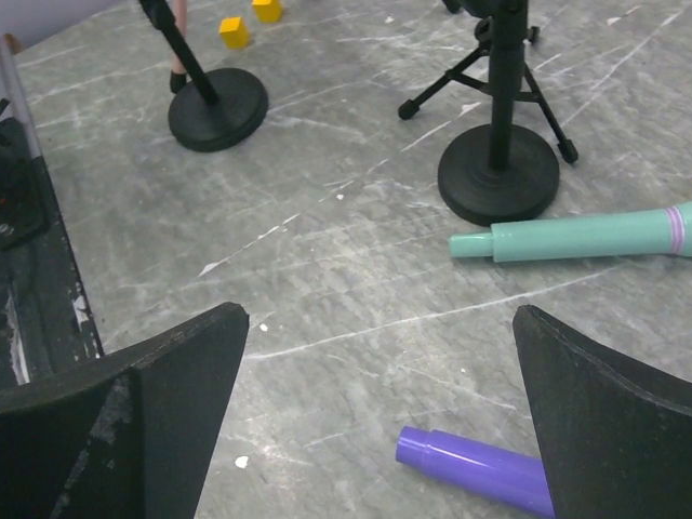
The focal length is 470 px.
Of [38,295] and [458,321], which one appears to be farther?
[38,295]

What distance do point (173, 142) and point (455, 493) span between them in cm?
46.0

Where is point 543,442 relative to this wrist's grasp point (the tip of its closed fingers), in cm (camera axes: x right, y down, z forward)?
(4.2, 3.0, -3.1)

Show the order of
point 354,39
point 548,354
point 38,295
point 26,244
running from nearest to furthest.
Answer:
point 548,354
point 38,295
point 26,244
point 354,39

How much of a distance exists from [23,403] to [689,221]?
1.291 ft

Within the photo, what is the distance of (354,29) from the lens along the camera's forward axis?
1.865 ft

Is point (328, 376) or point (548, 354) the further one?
point (328, 376)

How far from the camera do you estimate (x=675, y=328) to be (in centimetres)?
32.8

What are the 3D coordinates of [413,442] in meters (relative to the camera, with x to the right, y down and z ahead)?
(0.046, 0.124, 0.315)

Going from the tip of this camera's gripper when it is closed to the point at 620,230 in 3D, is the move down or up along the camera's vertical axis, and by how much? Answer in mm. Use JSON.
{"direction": "up", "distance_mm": 40}

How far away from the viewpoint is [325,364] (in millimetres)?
384

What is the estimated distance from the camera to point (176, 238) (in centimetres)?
48.2

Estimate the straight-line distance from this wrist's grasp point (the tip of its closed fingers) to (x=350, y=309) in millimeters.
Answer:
252

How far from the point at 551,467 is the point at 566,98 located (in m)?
0.43

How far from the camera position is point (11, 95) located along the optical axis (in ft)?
2.16

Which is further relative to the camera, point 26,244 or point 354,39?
point 354,39

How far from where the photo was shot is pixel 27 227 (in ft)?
1.72

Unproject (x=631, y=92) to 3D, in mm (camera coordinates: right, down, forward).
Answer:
(282, -165, 433)

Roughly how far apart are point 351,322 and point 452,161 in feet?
0.57

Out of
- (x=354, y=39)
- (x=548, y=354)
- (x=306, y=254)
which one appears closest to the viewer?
(x=548, y=354)

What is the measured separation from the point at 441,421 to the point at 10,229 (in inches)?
19.14

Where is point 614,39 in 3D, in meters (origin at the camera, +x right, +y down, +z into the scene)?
(0.286, -0.235, 0.469)

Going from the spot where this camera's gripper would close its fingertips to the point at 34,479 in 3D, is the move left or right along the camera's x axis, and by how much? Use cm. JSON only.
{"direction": "left", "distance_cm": 5.3}

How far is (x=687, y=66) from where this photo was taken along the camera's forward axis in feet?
1.42

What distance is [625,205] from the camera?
38.1cm

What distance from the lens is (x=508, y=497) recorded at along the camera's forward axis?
11.22 inches

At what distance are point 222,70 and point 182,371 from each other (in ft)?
1.71
